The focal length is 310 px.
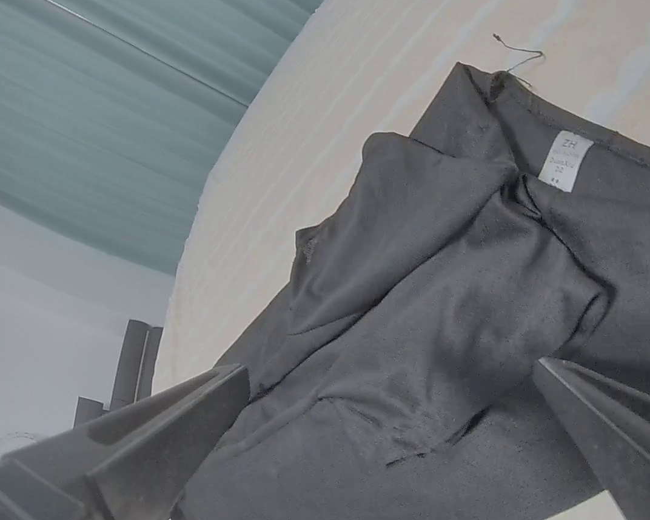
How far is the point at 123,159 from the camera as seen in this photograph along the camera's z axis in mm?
1751

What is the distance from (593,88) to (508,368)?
0.457 ft

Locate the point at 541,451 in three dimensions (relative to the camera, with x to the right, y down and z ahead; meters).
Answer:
(0.070, 0.069, 0.084)

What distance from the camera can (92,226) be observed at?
209.2 centimetres

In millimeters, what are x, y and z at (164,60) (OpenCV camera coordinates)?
(-866, -970, 1355)

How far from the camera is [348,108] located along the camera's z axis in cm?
33.7

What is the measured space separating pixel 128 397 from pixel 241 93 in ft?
6.716

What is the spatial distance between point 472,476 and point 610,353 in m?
0.069

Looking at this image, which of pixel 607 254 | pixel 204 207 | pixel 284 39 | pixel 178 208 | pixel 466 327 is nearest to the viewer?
pixel 607 254

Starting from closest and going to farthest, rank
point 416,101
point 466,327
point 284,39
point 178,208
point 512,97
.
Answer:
point 466,327 < point 512,97 < point 416,101 < point 284,39 < point 178,208

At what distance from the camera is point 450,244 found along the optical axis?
0.140m

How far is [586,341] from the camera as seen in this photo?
0.081m

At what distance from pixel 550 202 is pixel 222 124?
1.849 m

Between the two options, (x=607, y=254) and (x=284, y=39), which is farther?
(x=284, y=39)

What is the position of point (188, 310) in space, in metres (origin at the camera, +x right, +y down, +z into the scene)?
(-0.329, 0.124, 0.749)

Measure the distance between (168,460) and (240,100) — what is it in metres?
1.801

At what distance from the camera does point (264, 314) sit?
31.6 centimetres

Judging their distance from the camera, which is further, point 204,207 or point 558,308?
point 204,207

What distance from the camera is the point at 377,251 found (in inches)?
7.37

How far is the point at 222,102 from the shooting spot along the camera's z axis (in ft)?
5.120

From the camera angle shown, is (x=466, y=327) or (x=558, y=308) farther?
(x=466, y=327)

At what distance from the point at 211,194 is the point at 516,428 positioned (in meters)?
1.209

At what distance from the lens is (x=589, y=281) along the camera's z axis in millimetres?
85
